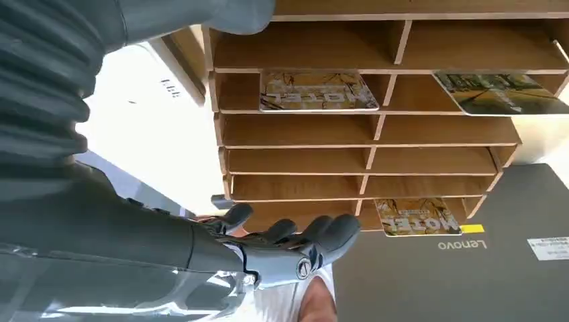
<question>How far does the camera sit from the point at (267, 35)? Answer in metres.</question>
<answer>0.17</answer>
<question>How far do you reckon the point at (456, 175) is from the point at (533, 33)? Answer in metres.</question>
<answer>0.11</answer>
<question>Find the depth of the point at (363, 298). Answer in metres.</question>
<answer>0.37</answer>
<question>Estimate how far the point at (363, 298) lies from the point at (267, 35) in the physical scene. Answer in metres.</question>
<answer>0.34</answer>
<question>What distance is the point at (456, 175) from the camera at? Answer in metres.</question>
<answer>0.23</answer>
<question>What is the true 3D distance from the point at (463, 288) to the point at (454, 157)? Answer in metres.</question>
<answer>0.24</answer>
